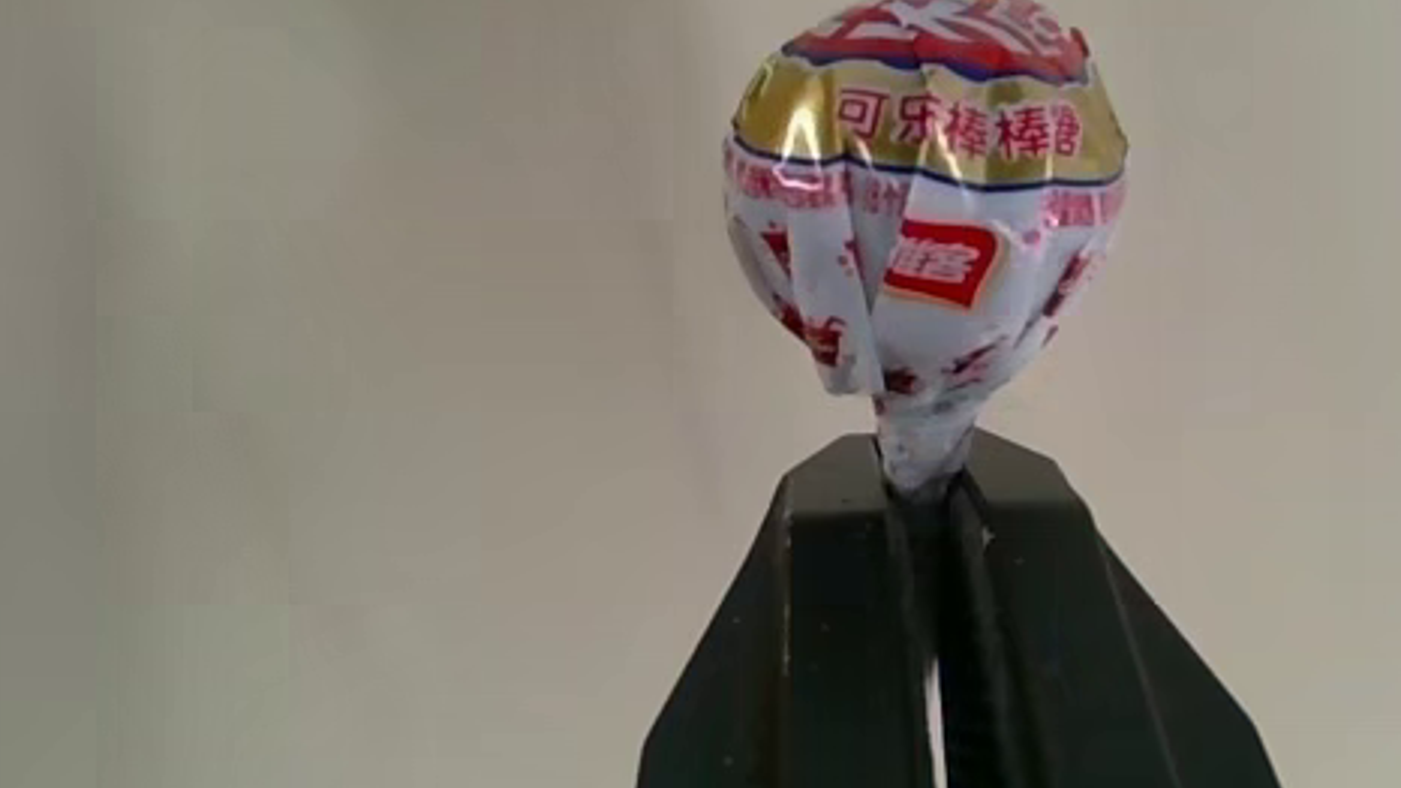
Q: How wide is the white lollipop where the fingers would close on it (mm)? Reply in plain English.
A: Roughly 27 millimetres.
